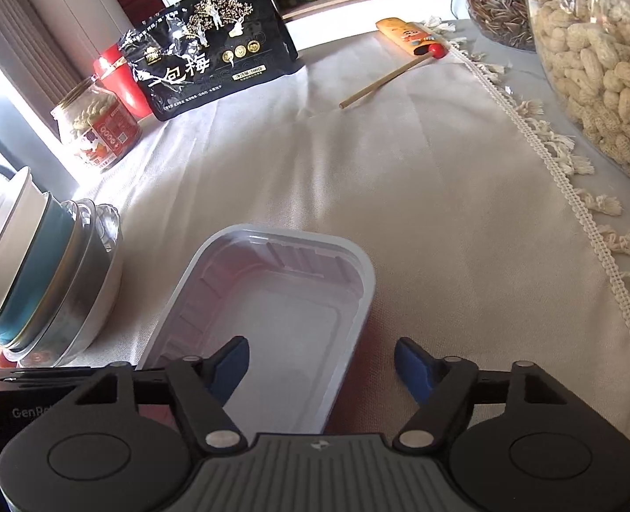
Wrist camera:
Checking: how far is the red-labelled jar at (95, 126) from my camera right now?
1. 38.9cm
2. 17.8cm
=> 1
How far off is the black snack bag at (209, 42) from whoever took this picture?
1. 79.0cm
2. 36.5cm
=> 2
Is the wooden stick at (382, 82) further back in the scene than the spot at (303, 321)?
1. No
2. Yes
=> 2
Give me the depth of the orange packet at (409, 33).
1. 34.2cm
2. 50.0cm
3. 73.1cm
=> 1
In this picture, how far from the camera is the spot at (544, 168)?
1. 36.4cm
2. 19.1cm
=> 2
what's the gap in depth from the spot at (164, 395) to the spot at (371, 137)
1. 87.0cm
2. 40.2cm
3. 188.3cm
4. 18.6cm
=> 4
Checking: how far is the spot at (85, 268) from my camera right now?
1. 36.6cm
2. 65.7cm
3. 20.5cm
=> 3
